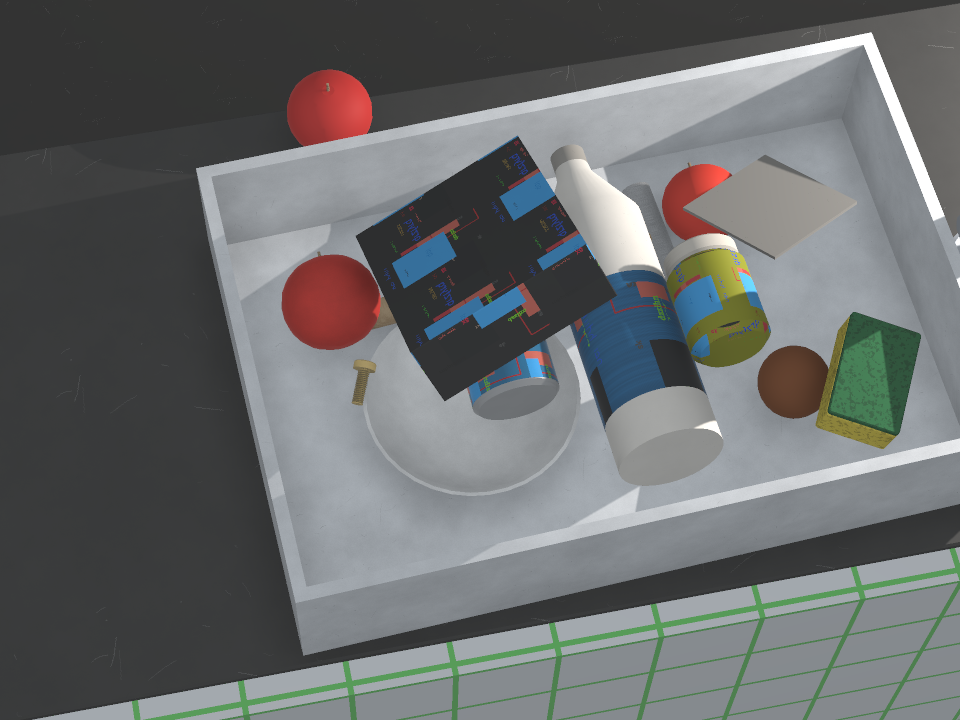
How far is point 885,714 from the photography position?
1.519m

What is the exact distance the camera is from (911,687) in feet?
4.835

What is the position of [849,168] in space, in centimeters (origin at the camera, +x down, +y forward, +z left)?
(-17.4, 204.6, -33.6)

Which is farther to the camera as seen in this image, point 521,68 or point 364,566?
point 521,68

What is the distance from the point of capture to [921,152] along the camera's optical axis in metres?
2.059

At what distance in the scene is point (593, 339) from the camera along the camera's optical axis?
6.047 ft

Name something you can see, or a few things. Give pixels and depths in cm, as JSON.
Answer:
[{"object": "jar", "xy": [715, 300], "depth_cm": 181.6}, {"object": "bolt", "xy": [362, 379], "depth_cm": 188.1}]

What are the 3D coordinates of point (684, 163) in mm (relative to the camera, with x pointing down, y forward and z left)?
(-178, 2044, -186)

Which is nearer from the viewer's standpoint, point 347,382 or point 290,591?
point 290,591

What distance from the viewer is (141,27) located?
2411 millimetres

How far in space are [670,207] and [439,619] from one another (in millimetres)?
419

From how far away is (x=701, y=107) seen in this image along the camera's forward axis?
1991 mm

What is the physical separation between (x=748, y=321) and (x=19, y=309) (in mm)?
637

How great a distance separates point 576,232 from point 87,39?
874 mm

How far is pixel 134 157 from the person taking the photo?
2.039 m

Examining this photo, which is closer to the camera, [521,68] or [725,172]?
[725,172]

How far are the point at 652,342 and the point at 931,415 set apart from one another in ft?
0.918

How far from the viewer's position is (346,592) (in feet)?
5.670
